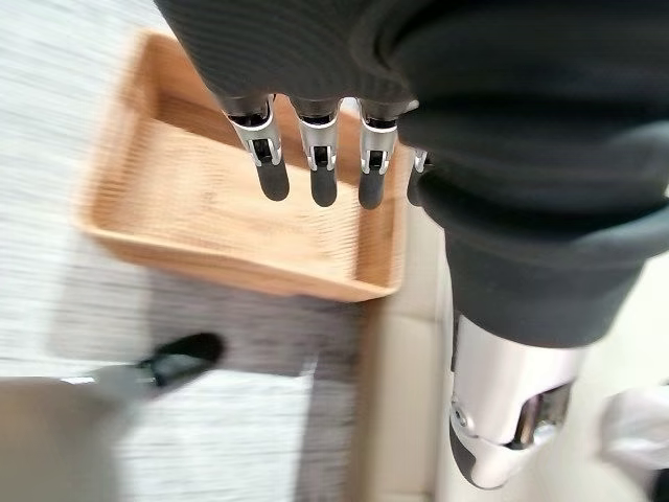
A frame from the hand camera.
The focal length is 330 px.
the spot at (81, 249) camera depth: 50.1 cm
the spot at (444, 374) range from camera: 46.4 cm
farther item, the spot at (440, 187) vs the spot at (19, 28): the spot at (19, 28)
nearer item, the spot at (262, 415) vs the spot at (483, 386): the spot at (483, 386)
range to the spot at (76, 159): 52.7 cm
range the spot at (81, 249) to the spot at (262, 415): 38.6 cm
